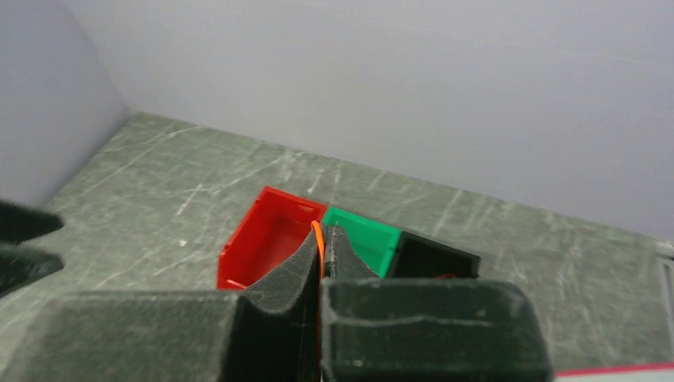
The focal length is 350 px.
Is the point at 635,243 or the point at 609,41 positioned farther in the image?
the point at 635,243

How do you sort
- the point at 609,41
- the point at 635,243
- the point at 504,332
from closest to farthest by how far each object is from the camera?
1. the point at 504,332
2. the point at 609,41
3. the point at 635,243

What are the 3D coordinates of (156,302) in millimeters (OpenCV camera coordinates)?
(-18, 11, 34)

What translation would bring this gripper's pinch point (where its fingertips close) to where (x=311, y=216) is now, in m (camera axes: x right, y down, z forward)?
(-0.047, 0.028, 0.439)

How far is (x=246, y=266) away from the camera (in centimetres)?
58.5

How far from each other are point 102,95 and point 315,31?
573 millimetres

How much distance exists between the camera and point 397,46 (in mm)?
482

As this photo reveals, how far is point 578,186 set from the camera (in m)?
0.560

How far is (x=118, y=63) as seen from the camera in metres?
0.741

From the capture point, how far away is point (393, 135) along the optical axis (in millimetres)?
618

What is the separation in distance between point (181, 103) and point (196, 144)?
9.9cm

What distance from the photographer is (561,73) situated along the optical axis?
430mm

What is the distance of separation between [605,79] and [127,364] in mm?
536

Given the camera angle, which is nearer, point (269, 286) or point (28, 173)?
point (269, 286)

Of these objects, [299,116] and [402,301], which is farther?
[299,116]

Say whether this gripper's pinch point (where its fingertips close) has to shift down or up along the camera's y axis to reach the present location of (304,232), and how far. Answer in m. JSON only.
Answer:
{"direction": "down", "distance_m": 0.059}

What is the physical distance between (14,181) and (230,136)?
406 mm

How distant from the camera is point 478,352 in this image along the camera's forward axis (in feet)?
0.100

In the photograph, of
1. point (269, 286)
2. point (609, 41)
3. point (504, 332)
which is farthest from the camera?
point (609, 41)

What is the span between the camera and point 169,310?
0.033 m

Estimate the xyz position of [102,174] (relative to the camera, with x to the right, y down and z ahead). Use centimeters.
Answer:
(-51.2, -3.1, 72.8)

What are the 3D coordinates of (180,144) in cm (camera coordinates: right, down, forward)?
(-36.5, -10.1, 76.9)

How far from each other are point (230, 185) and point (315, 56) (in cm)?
31.2

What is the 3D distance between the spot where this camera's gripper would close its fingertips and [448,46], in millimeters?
398

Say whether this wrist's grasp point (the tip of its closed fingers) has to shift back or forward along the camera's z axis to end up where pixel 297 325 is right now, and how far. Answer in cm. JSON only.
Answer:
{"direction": "back", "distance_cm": 9.5}

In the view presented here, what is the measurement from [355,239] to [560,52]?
0.384 meters

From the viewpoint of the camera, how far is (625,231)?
1.947ft
